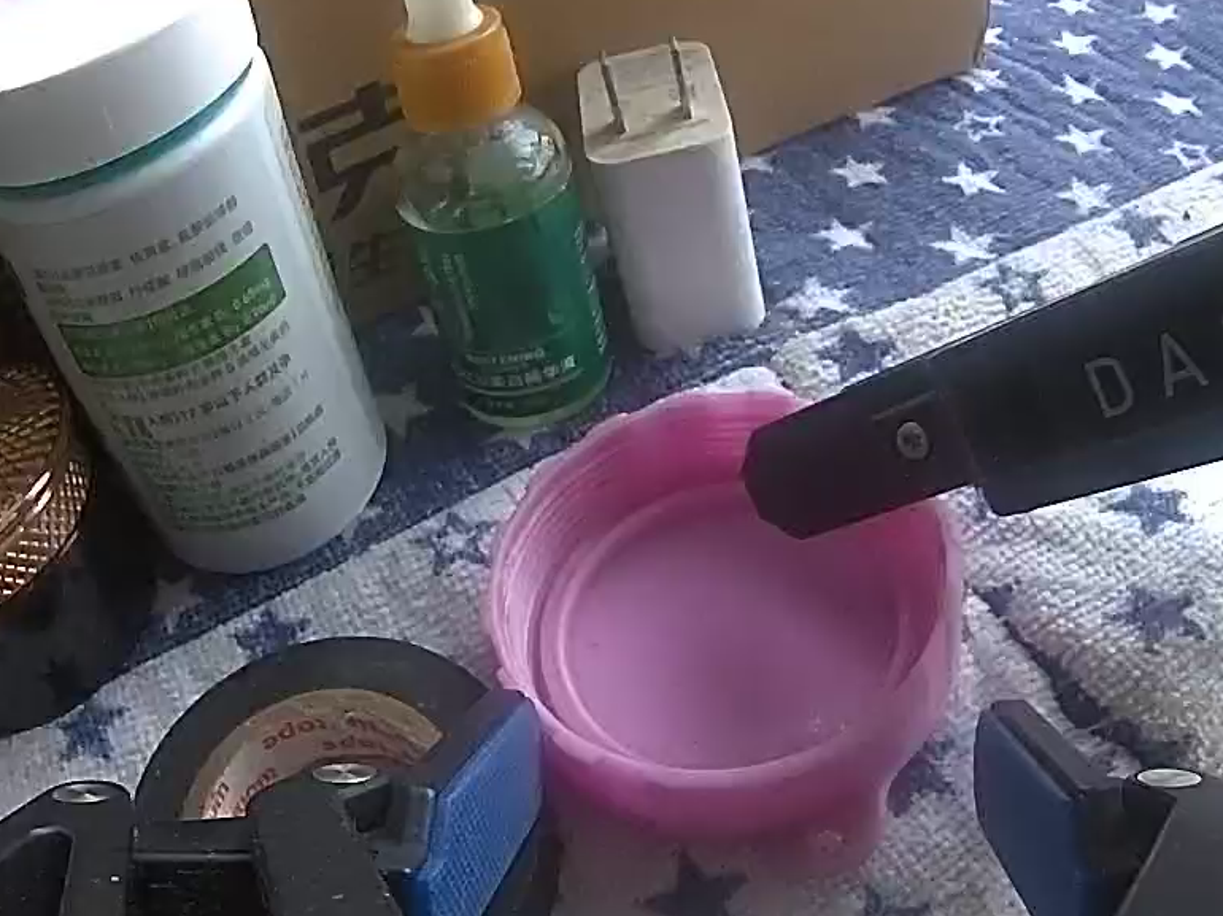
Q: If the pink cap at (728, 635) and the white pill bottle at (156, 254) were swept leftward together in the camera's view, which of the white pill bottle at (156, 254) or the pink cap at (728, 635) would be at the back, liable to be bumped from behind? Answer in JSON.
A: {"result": "the pink cap"}
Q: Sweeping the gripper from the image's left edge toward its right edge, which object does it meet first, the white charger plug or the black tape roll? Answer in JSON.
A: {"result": "the black tape roll"}
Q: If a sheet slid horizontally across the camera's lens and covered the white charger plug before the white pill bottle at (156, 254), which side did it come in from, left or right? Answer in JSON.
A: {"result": "right"}
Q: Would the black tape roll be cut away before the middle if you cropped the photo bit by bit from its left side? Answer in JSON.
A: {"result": "yes"}
